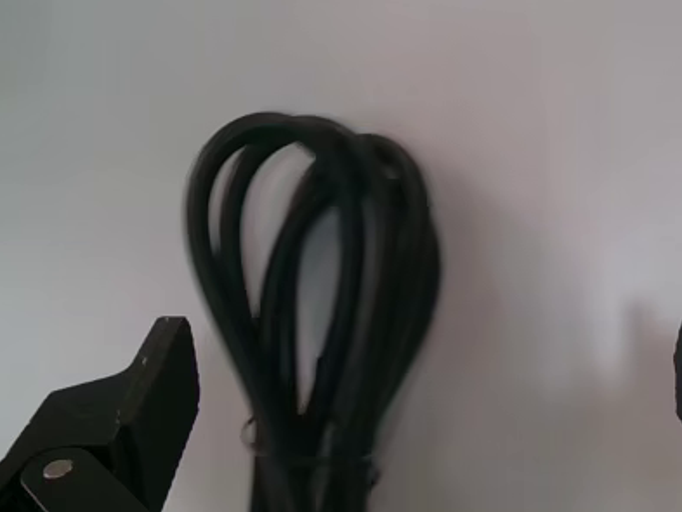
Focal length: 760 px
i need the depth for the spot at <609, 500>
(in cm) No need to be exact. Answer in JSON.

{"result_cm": 19}

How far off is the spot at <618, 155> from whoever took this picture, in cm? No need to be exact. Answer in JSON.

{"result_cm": 19}

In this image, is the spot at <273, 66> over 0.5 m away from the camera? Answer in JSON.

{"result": false}

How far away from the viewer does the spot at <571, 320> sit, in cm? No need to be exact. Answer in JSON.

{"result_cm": 19}

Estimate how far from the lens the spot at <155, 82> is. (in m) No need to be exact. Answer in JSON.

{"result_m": 0.22}

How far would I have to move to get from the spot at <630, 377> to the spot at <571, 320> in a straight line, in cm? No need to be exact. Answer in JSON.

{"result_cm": 2}

